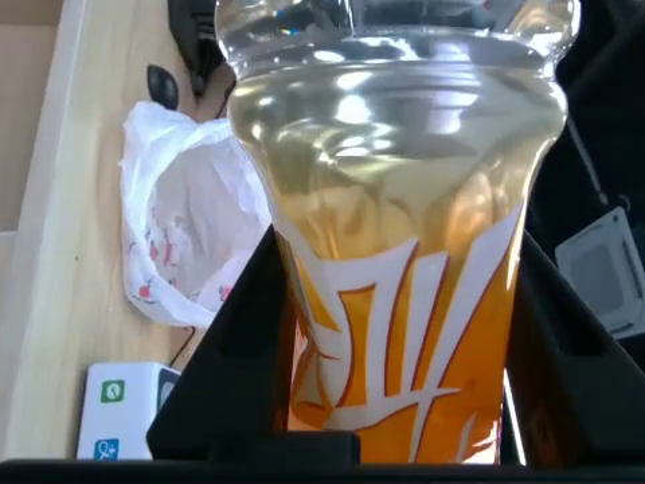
From where this photo was taken, how far away is the surface at x=77, y=292 in inches? Answer in JSON. -> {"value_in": 15.2}
Check if the surface at x=45, y=192 is closer to camera than the surface at x=196, y=176. Answer in JSON. -> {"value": true}
How distant is the surface at x=54, y=147 from the surface at x=54, y=192 in inches? Answer in JSON. -> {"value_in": 1.5}
Estimate the distance between the camera and the surface at x=110, y=437. (Unit: inches) Answer in JSON. -> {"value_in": 14.3}
